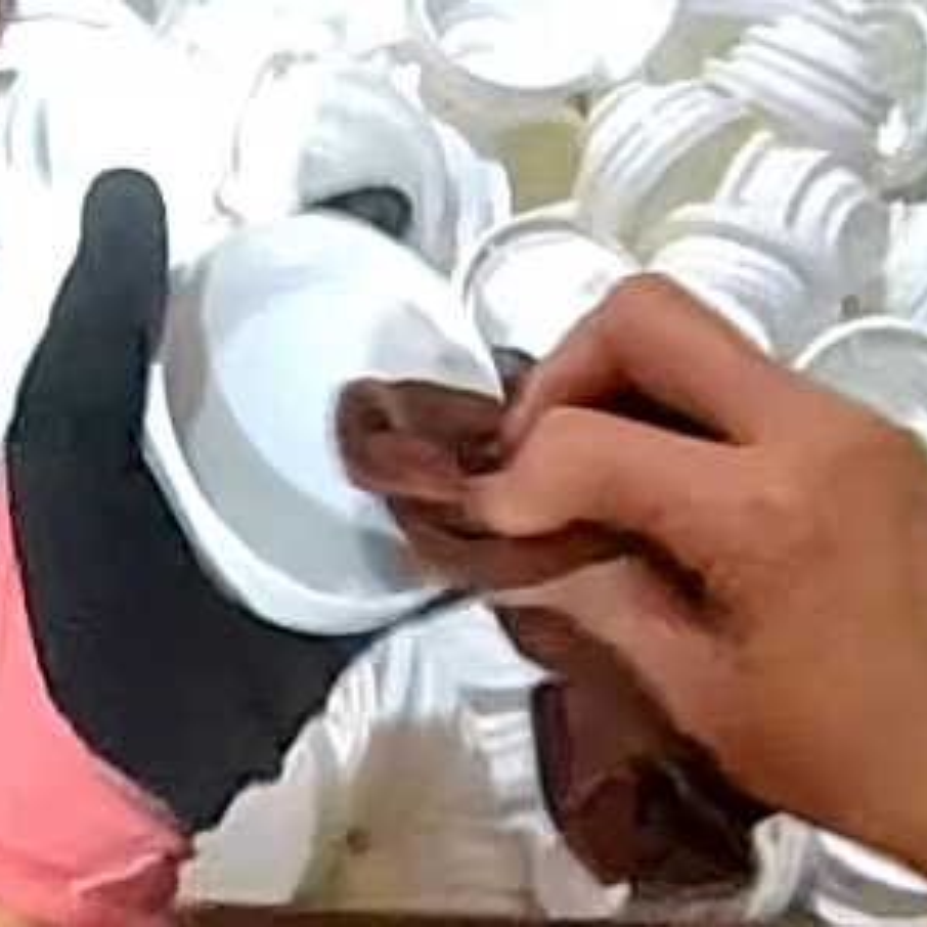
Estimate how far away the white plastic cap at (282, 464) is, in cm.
37.5
